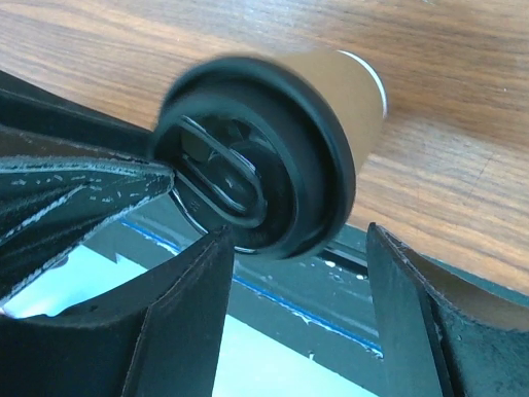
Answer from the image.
Is the black lid at [254, 143] right of the gripper or left of it?
=> left
How far ahead, along the approach direction, is the black lid at [254, 143] from the gripper fingers (millimeters)? No need to be exact. Number only.
=> 17
